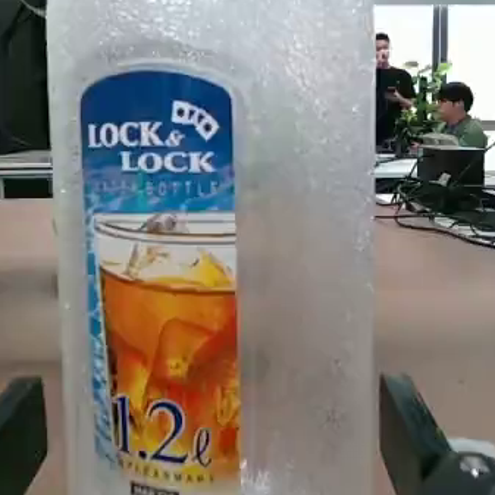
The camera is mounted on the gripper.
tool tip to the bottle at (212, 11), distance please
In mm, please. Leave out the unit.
98

